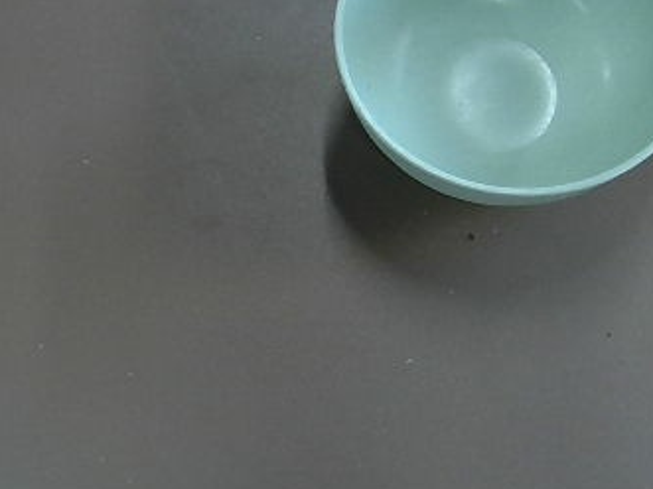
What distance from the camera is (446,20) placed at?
39.9 cm

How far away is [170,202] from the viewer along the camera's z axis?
39.2 cm

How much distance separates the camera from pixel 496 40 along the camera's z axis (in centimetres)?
40.2

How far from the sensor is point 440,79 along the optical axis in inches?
15.65

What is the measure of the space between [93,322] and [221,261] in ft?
0.197

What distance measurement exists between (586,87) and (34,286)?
0.802ft

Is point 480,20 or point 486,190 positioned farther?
point 480,20

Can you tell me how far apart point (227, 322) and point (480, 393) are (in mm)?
105

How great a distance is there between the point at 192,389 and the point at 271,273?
0.192ft

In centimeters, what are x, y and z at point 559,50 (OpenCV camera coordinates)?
(9.6, -8.1, 39.7)

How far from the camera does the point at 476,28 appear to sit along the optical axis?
0.401 meters

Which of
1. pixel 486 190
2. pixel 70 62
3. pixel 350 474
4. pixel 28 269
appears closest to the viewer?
pixel 486 190

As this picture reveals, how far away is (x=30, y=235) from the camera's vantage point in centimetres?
38.8

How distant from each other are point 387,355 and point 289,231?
6.7cm

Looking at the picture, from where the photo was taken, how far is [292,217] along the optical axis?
38.9 centimetres

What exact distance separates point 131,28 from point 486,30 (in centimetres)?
15.8

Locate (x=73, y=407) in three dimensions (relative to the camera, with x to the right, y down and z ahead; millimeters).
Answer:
(-104, 67, 365)

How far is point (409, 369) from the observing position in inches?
14.54

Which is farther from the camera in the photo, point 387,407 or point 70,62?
point 70,62

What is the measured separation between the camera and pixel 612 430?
36.2 centimetres

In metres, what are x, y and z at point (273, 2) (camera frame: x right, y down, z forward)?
(-0.025, -0.110, 0.420)

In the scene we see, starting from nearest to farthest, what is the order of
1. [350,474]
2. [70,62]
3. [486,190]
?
[486,190]
[350,474]
[70,62]
